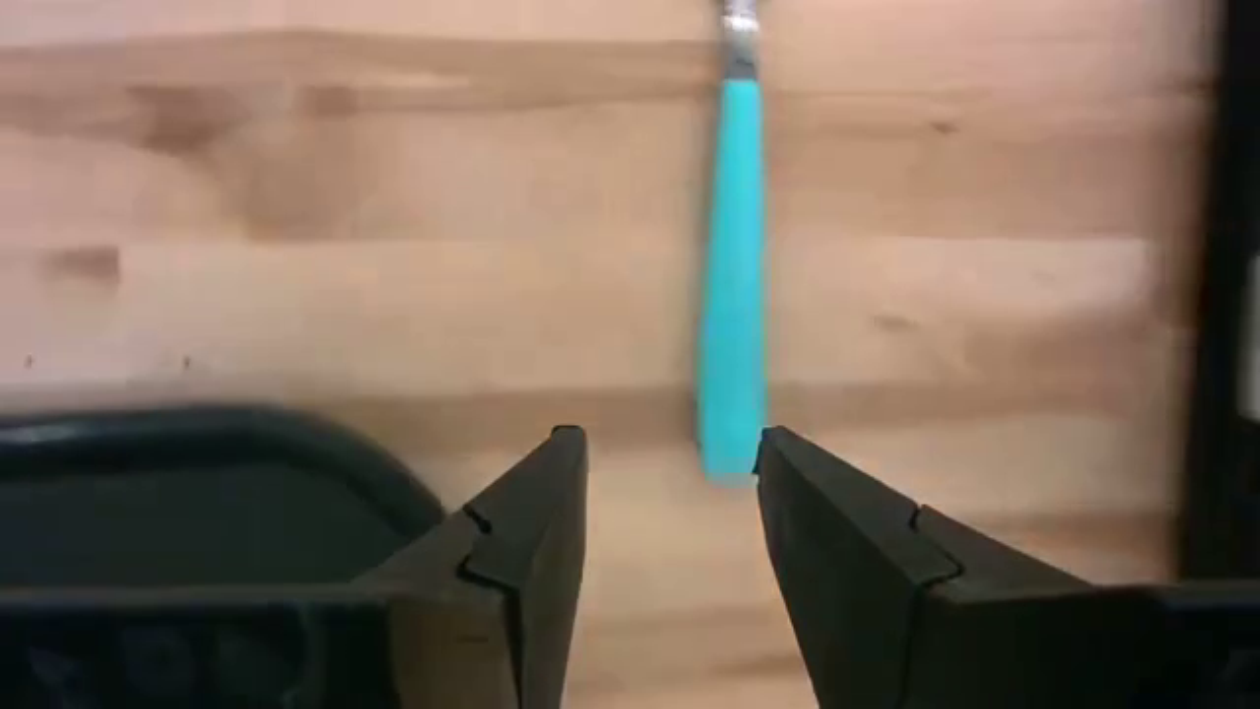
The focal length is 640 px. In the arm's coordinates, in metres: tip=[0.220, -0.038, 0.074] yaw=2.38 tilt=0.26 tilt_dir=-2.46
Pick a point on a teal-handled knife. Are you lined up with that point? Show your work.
Teal-handled knife: pixel (733, 394)
Spot straight below the gripper: (653, 385)
Offset right in the image ≈ 0.023 m
Offset up in the image ≈ -0.001 m
Image right, in the arm's axes = (cos(yaw), sin(yaw)) = (cos(2.38), sin(2.38)) = (-0.724, 0.690)
Image up, in the arm's axes = (-sin(yaw), cos(yaw)) = (-0.690, -0.724)
Move = offset right × image right + offset up × image up = 0.023 × (-0.724, 0.690) + (-0.001) × (-0.690, -0.724) = (-0.016, 0.017) m
New position = tip + move = (0.220, -0.038) + (-0.016, 0.017) = (0.204, -0.021) m
Distance to move = √((-0.016)² + 0.017²) = 0.023 m
Lined up (within 0.02 m)? 0.023 ≥ 0.02, so no
